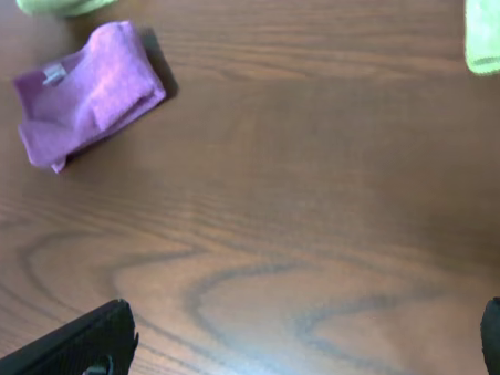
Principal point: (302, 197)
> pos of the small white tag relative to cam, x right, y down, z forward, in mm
(-280, -143, 405)
